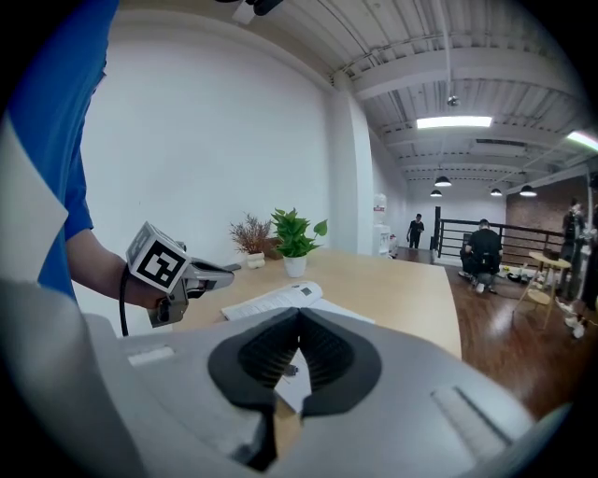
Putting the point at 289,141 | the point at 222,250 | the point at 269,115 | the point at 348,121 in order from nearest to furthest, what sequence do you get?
the point at 222,250
the point at 269,115
the point at 289,141
the point at 348,121

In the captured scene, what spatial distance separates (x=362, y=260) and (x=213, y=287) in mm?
762

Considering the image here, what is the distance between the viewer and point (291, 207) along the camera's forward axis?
111.4 cm

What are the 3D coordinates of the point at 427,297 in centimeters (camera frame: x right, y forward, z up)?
(41.9, 35.5, -19.7)

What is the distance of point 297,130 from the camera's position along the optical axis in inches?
41.94

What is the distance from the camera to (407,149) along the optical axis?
3.289 m

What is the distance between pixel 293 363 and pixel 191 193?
33.01 inches

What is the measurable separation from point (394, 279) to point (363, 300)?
0.723ft

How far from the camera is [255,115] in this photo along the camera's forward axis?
78.3 centimetres

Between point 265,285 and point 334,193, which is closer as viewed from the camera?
point 265,285

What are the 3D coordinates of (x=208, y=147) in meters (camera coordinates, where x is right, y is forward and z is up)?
(-0.524, 0.632, 0.518)

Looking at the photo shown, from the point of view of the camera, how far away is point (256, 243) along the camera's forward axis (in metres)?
0.686

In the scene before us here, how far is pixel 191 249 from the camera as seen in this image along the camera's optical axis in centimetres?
64.1

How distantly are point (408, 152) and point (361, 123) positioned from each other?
143.35 inches

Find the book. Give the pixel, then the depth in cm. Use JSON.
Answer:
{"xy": [279, 302], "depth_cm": 34.0}

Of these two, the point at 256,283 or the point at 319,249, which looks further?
the point at 319,249

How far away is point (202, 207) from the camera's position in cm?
66.7

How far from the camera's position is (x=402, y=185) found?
445.7 centimetres
